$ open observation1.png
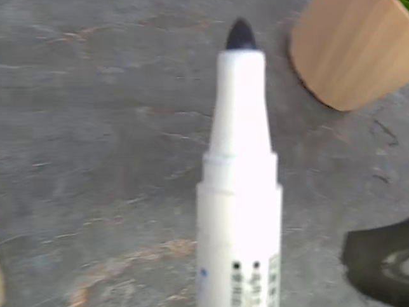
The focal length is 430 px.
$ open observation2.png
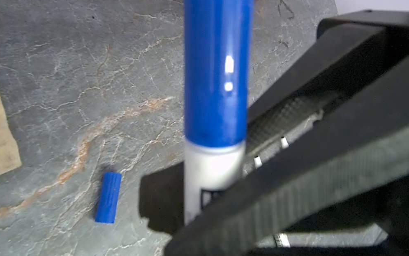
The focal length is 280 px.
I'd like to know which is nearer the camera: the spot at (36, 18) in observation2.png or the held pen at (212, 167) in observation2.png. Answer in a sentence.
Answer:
The held pen at (212, 167) in observation2.png is in front.
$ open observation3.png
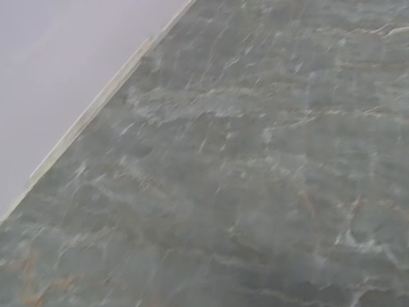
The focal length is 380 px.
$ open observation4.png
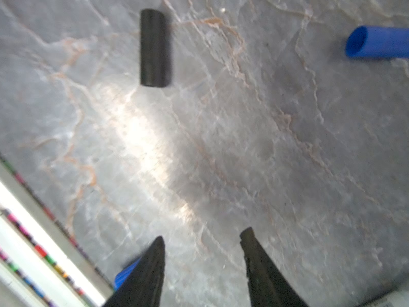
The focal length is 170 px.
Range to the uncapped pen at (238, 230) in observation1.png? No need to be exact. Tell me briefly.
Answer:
6 centimeters, roughly.
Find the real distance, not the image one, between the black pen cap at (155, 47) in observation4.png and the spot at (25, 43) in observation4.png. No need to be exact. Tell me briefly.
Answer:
8 centimeters or so.
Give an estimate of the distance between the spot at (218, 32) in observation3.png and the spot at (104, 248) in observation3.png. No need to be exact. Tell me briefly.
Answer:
About 20 centimeters.
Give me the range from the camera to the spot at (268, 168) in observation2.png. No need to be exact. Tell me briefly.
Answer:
Close to 6 centimeters.
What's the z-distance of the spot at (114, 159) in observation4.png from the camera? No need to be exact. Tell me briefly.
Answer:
11 centimeters from the camera.
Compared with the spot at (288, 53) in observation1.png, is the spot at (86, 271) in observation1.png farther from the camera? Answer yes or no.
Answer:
No.
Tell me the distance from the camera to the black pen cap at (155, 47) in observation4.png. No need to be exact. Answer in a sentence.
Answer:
It's about 9 centimeters away.
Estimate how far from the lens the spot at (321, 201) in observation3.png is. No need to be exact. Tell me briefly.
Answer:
Roughly 22 centimeters from the viewpoint.
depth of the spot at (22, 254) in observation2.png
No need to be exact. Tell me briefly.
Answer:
18 centimeters from the camera.
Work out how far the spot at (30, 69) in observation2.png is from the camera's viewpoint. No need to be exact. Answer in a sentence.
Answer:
I'd estimate 20 centimeters.
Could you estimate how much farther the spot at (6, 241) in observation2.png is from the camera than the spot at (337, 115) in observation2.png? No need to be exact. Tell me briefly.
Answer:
12 centimeters, approximately.
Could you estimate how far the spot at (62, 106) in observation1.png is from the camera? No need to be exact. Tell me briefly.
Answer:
Roughly 29 centimeters.
